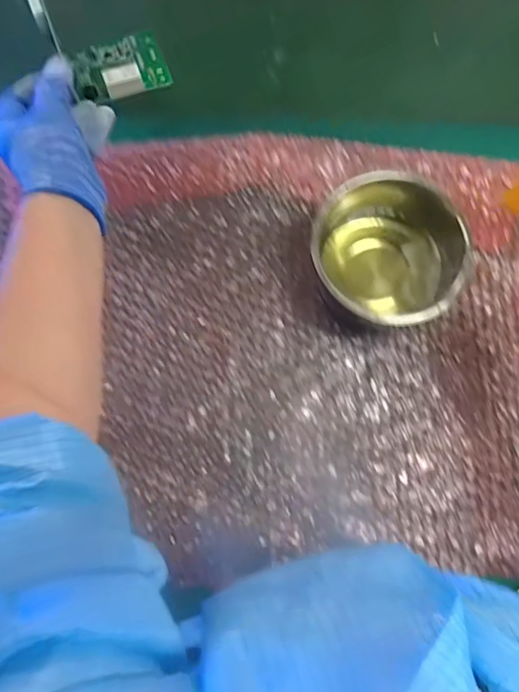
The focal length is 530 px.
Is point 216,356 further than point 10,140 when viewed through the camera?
Yes

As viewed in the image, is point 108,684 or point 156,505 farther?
point 156,505

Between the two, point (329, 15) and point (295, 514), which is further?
point (329, 15)

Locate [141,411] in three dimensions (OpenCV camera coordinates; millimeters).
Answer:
(-101, 56, 450)

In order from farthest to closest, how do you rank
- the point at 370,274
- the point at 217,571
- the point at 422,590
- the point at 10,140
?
1. the point at 370,274
2. the point at 217,571
3. the point at 10,140
4. the point at 422,590

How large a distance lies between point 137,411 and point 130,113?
0.292 m

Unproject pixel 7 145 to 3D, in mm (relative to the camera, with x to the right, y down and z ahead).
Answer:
(-177, -141, 371)

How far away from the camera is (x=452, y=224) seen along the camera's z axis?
42.0cm

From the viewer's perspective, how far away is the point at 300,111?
527 mm

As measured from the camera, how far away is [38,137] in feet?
1.161

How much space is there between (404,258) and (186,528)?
0.972ft

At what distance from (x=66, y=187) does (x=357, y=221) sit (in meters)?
0.245

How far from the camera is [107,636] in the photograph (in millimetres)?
195

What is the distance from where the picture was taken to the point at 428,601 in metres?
0.226

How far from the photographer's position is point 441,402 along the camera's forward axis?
1.493 ft

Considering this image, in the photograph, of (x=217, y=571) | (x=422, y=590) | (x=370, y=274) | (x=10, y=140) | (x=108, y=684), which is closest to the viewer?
(x=108, y=684)

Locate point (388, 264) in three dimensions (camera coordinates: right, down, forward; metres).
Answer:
(0.113, -0.072, 0.462)

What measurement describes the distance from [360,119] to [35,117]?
1.002 ft

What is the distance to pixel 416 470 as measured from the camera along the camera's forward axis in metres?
0.442

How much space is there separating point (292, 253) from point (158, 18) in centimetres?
27.3

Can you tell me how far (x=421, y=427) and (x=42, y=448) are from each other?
313 millimetres

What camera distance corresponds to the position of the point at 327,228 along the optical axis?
16.17 inches

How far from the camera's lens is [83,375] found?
1.019 ft
